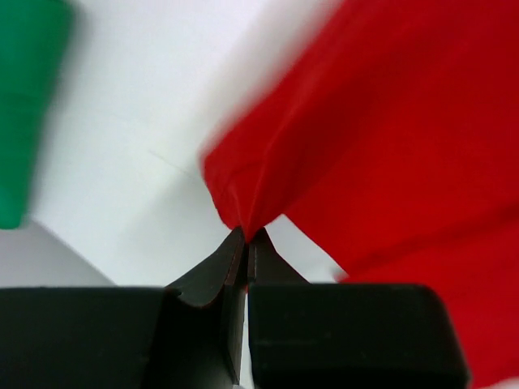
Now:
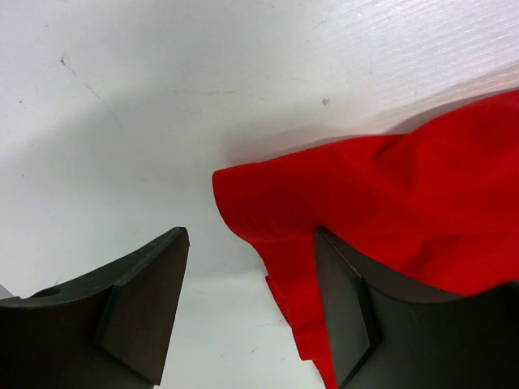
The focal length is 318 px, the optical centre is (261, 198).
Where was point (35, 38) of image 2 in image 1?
[143, 148]
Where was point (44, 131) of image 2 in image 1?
[160, 205]
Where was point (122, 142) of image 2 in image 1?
[207, 199]
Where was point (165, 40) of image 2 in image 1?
[214, 124]
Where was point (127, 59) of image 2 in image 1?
[195, 144]
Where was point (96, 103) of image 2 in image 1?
[185, 177]
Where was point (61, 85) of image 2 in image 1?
[163, 172]
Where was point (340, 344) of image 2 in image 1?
on the gripper
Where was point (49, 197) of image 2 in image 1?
[173, 249]
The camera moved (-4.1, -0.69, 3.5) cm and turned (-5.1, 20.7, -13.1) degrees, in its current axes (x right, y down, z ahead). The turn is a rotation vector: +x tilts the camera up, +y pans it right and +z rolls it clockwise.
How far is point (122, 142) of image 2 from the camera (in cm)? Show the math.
In image 1: (207, 199)
Lens distortion: small
With the camera's turn undone = (207, 199) rotated by (5.1, -20.7, 13.1) degrees = (80, 140)
Disparity in x = 80 − 122 = -42 px
Pixels from centre = 80 − 261 = -181 px
Depth = (focal length × move right − pixels from centre × move ahead) / disparity = (318 × (-4.1) − (-181) × 3.5) / (-42) = (-1303.8 − (-633.5)) / (-42) = -670.3 / (-42) = 16.0 cm
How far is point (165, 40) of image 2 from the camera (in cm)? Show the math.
In image 1: (214, 124)
Lens distortion: small
With the camera's turn undone = (214, 124) rotated by (5.1, -20.7, 13.1) degrees = (107, 58)
Disparity in x = 107 − 165 = -58 px
Pixels from centre = 107 − 261 = -154 px
Depth = (focal length × move right − pixels from centre × move ahead) / disparity = (318 × (-4.1) − (-154) × 3.5) / (-58) = (-1303.8 − (-539)) / (-58) = -764.8 / (-58) = 13.2 cm
